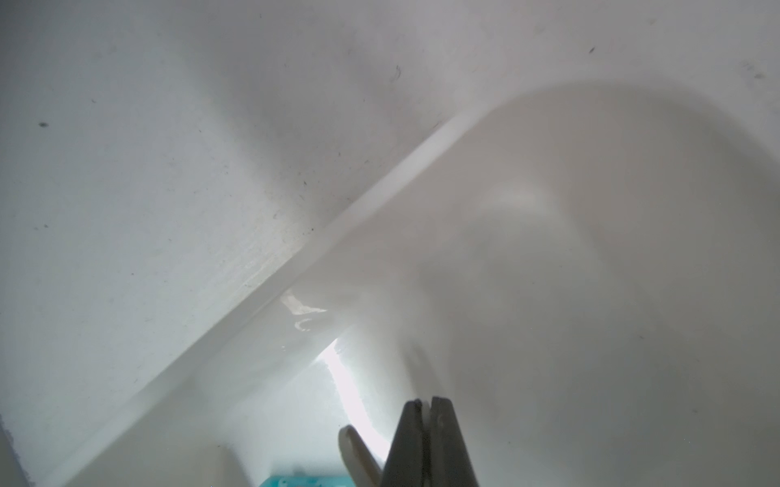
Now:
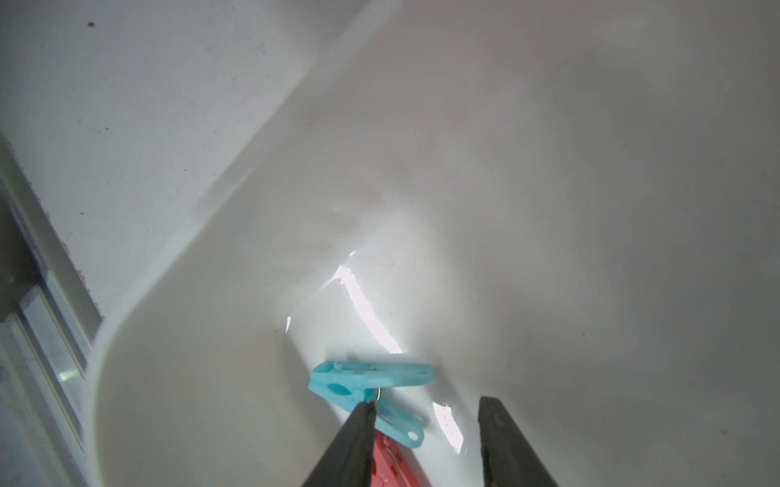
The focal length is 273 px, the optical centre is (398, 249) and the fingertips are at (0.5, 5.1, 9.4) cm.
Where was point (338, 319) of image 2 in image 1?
[287, 430]
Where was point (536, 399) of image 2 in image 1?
out of view
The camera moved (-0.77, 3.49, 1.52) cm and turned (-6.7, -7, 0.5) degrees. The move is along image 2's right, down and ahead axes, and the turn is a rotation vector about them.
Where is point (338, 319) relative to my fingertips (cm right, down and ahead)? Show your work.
Same point in image 1: (287, 430)
Lens distortion: small, but non-square pixels can throw off triangulation
Depth ≈ 13.2 cm
Right of the camera ≈ -2.9 cm
Down from the camera ≈ 3.2 cm
From the fingertips = (right, down, depth) − fingertips = (-2.9, 3.2, 13.2) − (0.5, 5.1, 9.4) = (-3.4, -1.9, 3.8) cm
Between the fingers? no
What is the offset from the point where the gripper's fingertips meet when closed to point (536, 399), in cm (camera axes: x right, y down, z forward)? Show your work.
Same point in image 1: out of view, so can't triangulate
Depth ≈ 11.6 cm
Right of the camera ≈ 5.8 cm
Down from the camera ≈ 5.9 cm
From the fingertips = (right, down, depth) − fingertips = (5.8, 5.9, 11.6) − (0.5, 5.1, 9.4) = (5.3, 0.8, 2.2) cm
Between the fingers? no
